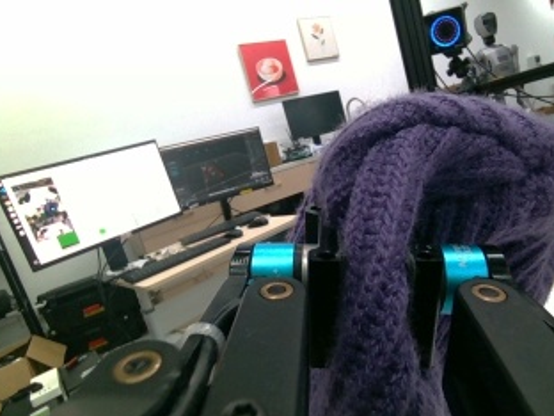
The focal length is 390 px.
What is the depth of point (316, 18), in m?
3.59
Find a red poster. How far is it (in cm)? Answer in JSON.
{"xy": [267, 66], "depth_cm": 336.6}
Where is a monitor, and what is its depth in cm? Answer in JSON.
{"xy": [77, 201], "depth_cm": 150.1}
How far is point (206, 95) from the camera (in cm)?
307.7
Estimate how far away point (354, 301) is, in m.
0.08
